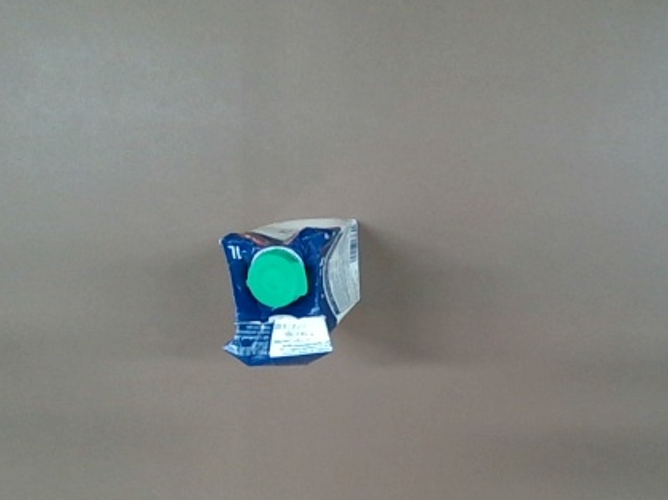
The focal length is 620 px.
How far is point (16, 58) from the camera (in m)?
0.51
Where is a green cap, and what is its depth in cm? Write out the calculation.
Location: (277, 280)
Endpoints: (269, 248), (283, 306)
Size in pixels = √((283 - 269)² + (306 - 248)²) = 60 px
Real size ≈ 3.3 cm
Distance from the camera = focal length · real size / size in pixels = 620 · 3.3 / 60 = 34.1 cm
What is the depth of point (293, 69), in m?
0.51
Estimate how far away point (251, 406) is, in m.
0.57
